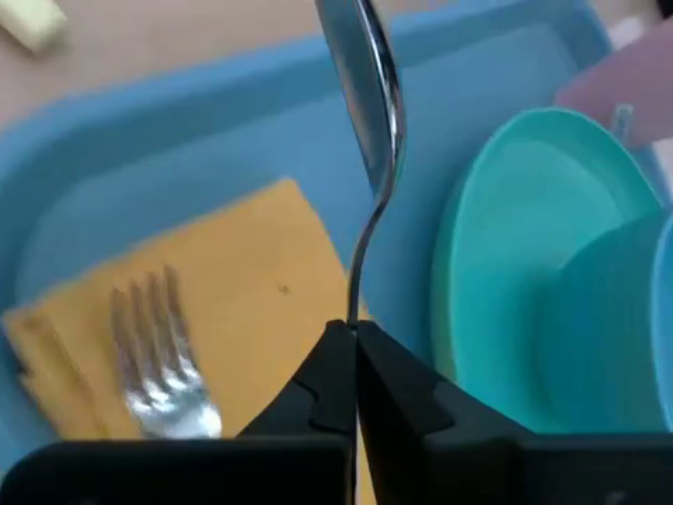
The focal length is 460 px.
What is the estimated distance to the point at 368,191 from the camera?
0.749ft

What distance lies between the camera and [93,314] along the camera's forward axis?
0.126 meters

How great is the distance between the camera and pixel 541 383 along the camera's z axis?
0.820 feet

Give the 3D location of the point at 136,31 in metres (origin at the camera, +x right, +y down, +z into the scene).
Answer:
(-0.079, -0.087, 0.174)

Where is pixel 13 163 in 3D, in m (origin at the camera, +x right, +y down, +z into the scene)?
(-0.089, -0.024, 0.118)

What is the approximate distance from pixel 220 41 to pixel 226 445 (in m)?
0.196

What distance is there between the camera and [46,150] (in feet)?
0.421

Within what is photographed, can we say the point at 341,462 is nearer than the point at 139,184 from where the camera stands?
Yes

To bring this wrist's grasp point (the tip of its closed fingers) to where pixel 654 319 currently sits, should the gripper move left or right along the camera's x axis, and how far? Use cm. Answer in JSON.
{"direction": "right", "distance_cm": 12.1}

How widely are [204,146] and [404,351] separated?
0.427 feet

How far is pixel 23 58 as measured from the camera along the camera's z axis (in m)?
0.147

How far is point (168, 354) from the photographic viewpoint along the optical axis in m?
0.137

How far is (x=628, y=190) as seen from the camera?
31.7cm

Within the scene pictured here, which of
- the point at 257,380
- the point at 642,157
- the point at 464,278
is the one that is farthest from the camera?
the point at 642,157

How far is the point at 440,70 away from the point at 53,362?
0.254 meters

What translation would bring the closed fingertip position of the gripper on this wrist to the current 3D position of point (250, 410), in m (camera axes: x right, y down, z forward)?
(-0.032, 0.034, 0.044)

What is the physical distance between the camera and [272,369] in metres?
0.163

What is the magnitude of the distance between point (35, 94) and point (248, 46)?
0.301 feet

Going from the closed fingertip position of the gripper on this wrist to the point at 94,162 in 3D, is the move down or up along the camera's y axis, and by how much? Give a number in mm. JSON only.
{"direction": "up", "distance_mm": 51}

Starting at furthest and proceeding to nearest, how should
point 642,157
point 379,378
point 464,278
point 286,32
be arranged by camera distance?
point 642,157
point 464,278
point 286,32
point 379,378

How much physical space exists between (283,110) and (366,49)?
4.74 inches

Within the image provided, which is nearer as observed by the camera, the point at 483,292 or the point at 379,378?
the point at 379,378

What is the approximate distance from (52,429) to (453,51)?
28.4 cm

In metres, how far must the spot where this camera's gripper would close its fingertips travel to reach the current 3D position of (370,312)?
0.108

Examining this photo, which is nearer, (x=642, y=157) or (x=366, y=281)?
(x=366, y=281)

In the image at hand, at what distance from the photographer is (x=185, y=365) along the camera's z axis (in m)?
0.139

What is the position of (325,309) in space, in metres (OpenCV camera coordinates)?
(-0.005, 0.023, 0.181)
